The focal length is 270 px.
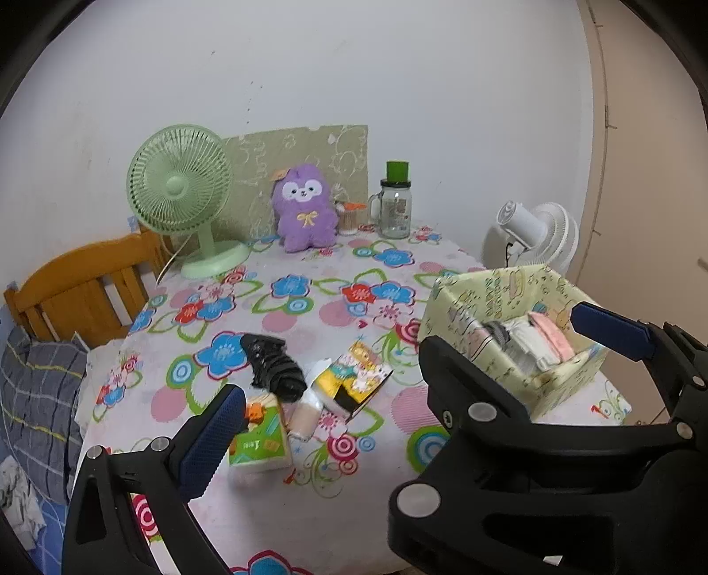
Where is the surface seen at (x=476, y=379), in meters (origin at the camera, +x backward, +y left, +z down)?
(-0.073, -0.035, 0.021)

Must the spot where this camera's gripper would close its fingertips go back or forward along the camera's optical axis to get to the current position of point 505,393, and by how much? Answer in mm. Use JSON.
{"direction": "back", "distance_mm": 65}

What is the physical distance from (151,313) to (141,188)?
0.236 meters

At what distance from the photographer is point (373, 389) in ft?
0.850

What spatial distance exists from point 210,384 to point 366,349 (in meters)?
0.193

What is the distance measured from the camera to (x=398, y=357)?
0.321m

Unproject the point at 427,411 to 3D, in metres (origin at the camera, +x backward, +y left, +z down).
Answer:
(-0.257, -0.072, 0.104)

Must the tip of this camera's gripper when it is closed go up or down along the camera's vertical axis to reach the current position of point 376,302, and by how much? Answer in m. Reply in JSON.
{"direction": "up", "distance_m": 0.045}

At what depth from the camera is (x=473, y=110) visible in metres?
0.607

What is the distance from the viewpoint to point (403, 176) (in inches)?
21.97

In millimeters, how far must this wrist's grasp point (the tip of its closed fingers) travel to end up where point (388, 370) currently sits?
155

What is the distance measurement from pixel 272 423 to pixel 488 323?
0.844 feet

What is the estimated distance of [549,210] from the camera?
68.0cm

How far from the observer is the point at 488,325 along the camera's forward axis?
29.3 cm

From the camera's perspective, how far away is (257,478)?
19.7cm

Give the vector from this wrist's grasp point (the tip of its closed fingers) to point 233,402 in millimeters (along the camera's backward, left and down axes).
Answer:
(31, 50, 3)

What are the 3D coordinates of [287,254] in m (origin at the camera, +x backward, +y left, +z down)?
(-0.579, 0.152, -0.120)

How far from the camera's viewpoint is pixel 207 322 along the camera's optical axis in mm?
386

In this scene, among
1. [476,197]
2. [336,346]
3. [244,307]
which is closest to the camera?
[336,346]

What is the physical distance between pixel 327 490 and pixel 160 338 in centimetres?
34.8

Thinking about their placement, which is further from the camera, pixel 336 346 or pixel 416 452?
pixel 336 346

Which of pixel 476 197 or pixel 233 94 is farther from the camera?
pixel 476 197

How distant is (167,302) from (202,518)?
16.41 inches

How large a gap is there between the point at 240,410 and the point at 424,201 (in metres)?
0.781

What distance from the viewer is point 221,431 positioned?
8.6 cm

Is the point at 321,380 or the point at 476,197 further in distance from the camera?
the point at 476,197

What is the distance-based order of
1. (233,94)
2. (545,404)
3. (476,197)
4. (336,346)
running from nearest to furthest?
1. (545,404)
2. (336,346)
3. (233,94)
4. (476,197)
